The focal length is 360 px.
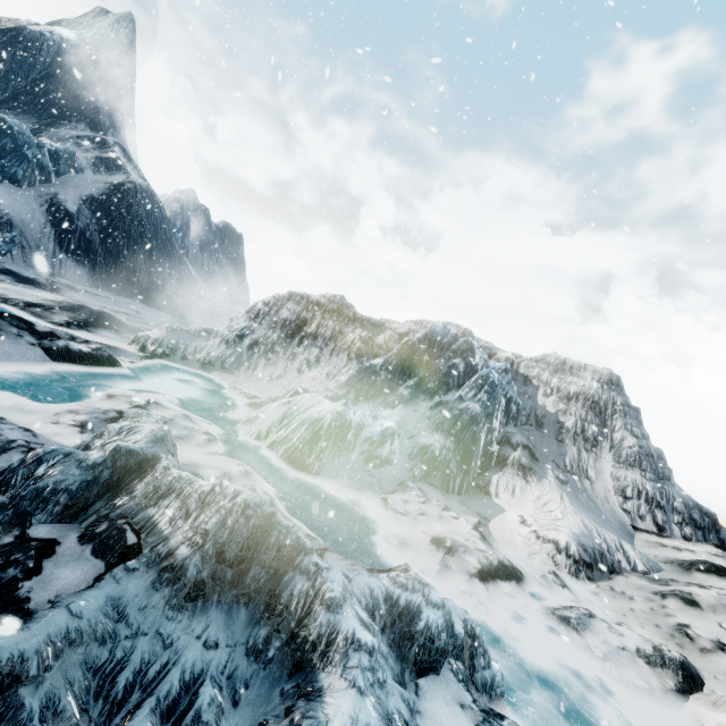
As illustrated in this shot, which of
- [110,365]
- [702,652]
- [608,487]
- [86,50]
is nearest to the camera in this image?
[702,652]

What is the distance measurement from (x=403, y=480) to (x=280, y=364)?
879 cm

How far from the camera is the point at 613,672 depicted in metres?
4.84

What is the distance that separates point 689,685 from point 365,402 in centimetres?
909

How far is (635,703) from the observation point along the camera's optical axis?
4.49 m

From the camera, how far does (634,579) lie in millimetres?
7539

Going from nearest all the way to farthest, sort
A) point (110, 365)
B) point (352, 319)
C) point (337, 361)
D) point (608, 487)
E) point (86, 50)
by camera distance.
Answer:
point (110, 365), point (608, 487), point (337, 361), point (352, 319), point (86, 50)

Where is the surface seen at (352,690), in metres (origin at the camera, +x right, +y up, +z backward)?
(-0.08, -2.34, -2.60)

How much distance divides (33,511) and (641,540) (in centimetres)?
1301

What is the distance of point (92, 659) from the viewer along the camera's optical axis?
7.46 feet

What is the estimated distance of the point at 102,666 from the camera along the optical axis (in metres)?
2.28

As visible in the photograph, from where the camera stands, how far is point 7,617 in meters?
2.27

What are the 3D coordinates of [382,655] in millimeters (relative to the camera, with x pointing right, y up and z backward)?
(169, -2482, -3084)

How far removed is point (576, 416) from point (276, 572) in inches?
520

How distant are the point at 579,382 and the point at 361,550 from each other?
1213 cm

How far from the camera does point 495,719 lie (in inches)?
121

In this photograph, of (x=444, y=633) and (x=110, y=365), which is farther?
(x=110, y=365)

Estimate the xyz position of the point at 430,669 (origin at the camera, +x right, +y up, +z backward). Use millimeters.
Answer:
(620, -2820, -3336)

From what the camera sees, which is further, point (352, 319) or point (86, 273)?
point (86, 273)

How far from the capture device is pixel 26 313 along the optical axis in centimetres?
1296

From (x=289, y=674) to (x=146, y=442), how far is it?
2687 mm

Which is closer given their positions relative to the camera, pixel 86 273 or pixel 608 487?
pixel 608 487

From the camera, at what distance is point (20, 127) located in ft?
91.8
